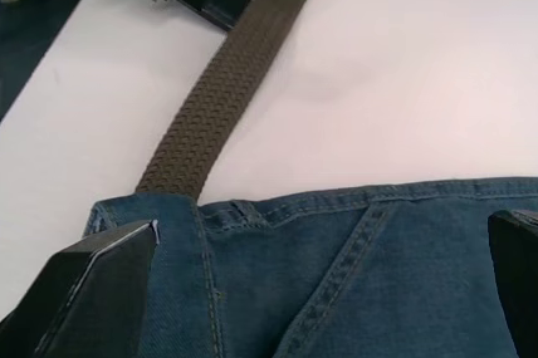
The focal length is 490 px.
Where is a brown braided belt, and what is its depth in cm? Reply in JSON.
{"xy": [189, 148], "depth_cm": 24.5}
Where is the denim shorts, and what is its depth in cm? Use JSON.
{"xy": [326, 352], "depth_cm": 21.1}
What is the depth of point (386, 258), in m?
0.243
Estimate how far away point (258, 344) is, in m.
0.213
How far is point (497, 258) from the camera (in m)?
0.098
